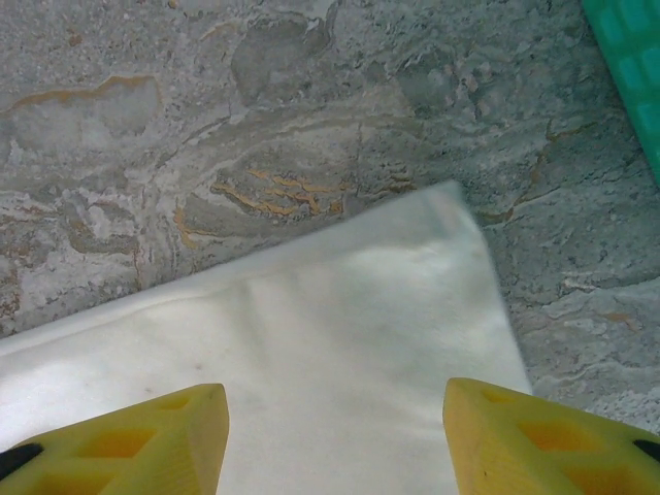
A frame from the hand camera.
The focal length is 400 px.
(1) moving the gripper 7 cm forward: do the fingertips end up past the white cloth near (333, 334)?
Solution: Yes
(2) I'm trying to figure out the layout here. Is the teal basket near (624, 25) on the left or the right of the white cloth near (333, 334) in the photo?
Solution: right
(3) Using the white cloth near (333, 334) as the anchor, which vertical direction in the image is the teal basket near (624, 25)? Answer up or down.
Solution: up
